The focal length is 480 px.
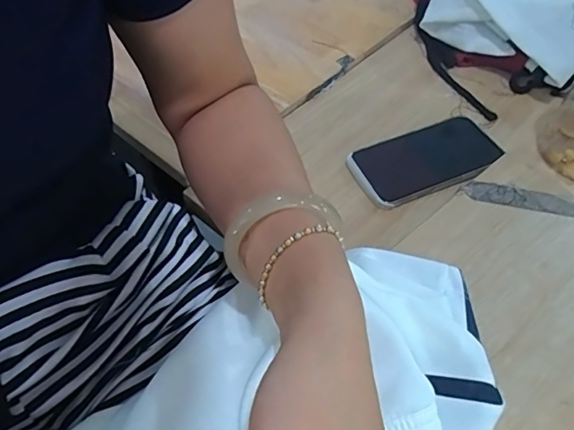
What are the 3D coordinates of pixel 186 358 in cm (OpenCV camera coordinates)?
(-6.1, 8.7, 29.1)

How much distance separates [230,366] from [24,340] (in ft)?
0.49

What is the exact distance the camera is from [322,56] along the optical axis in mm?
619

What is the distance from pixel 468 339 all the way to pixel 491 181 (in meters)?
0.19

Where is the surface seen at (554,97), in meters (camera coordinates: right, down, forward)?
(0.335, -0.148, 0.601)

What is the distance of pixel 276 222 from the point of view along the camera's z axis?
26.1 centimetres

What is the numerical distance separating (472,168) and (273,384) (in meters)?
0.41

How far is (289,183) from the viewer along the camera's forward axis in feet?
0.92

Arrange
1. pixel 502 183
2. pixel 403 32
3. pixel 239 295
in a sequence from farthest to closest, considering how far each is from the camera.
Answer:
pixel 403 32 > pixel 502 183 > pixel 239 295

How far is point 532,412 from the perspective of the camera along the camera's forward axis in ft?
1.06

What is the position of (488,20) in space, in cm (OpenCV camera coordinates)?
(24.5, -23.6, 58.1)

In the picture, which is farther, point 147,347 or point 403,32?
point 403,32

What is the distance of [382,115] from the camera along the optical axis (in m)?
0.57

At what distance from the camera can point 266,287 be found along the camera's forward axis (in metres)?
0.25

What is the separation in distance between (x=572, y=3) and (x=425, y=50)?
0.577ft

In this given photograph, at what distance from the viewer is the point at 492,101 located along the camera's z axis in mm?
593

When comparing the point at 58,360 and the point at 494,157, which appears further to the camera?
the point at 494,157

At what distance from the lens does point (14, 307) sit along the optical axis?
324mm

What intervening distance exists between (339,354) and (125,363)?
0.25 metres

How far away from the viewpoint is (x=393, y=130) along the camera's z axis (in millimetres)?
558

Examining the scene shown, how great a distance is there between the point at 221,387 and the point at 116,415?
0.280 feet

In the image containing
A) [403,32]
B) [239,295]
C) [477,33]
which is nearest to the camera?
[239,295]

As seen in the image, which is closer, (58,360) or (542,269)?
(58,360)
